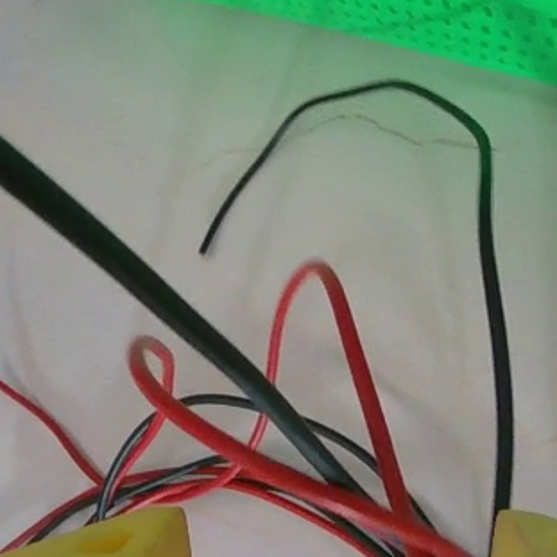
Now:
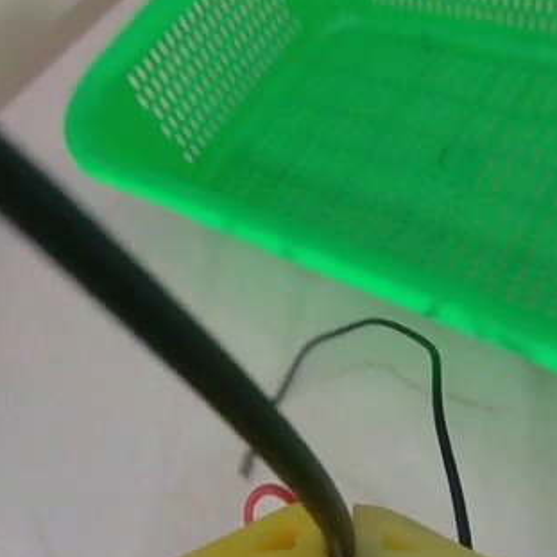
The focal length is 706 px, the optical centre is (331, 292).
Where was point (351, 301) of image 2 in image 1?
[320, 47]
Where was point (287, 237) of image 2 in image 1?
out of view
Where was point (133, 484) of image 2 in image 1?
[75, 281]
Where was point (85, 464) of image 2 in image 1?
[22, 266]
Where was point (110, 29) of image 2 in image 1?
out of view
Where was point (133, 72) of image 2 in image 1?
out of view
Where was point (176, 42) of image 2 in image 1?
out of view
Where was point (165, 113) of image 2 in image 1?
out of view
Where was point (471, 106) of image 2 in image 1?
out of view
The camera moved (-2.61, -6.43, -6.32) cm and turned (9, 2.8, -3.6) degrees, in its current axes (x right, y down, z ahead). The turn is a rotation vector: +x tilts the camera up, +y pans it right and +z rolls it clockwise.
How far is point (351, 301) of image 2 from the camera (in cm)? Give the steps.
In image 1: (320, 47)
Lens distortion: small
With the camera's turn undone = (320, 47) rotated by (-9, -2.8, 3.6) degrees = (298, 164)
Parallax in y = 164 - 301 = -137 px
Pixels from centre = 164 - 292 = -128 px
Depth = (focal length * move down - pixels from centre * move ahead) / parallax = (706 * (-6.43) - (-128) * (-6.32)) / (-137) = (-4539.58 - 808.96) / (-137) = -5348.54 / (-137) = 39.0 cm
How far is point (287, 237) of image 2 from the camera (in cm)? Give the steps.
In image 1: out of view, so can't triangulate
Depth ≈ 29.6 cm
